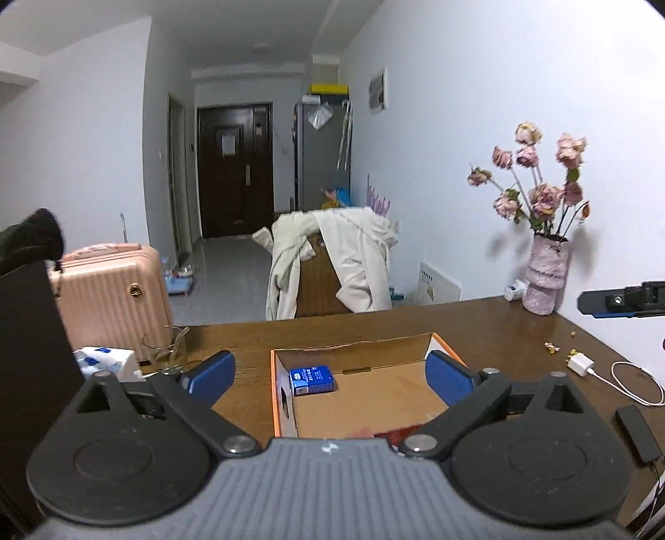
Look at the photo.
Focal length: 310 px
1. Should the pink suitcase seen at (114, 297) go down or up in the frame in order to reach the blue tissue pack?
down
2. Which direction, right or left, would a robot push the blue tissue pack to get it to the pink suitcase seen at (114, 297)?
left
